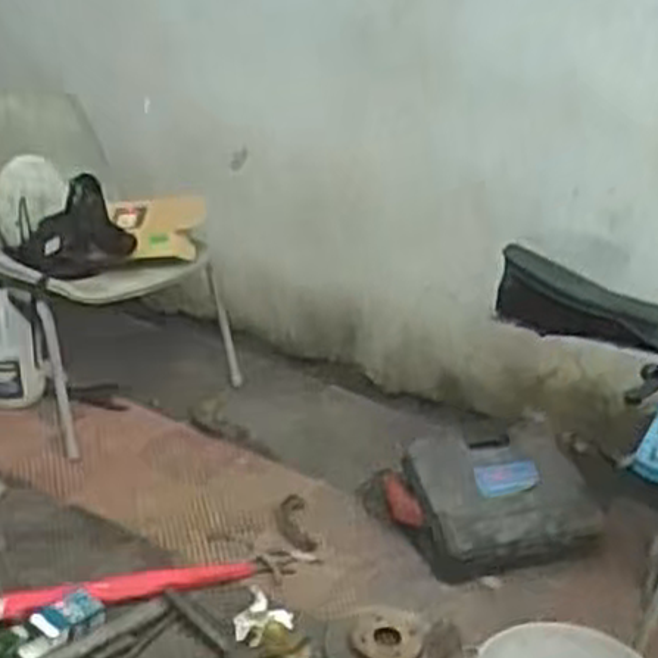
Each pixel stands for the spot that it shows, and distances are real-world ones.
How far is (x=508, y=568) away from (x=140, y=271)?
1039 millimetres

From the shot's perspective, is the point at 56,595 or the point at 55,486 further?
the point at 55,486

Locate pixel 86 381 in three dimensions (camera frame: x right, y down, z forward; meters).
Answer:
(-0.630, 0.142, 2.926)

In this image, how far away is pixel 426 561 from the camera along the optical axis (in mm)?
2331

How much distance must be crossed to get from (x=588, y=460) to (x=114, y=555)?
1.16 metres

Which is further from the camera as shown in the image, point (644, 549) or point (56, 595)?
point (644, 549)

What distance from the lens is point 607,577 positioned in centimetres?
224.4

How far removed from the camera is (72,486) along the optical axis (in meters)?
2.51

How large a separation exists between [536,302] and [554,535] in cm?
52.1

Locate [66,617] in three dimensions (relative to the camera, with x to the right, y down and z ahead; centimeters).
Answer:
(-48.0, 52.9, 201.5)

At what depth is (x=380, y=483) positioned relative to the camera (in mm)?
2519

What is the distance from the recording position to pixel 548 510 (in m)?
2.34

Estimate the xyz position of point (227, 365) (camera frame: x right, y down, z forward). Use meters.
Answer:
(-0.260, 0.098, 2.877)

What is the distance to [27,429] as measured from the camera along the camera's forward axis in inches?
102.82

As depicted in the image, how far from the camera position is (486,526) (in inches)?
90.03

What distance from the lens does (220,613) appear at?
2224 mm

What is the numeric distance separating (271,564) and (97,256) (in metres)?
0.81

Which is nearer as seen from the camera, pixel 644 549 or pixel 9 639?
pixel 9 639

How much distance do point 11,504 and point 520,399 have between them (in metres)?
1.26

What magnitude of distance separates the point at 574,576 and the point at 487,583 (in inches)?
7.21

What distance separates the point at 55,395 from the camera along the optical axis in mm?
2640
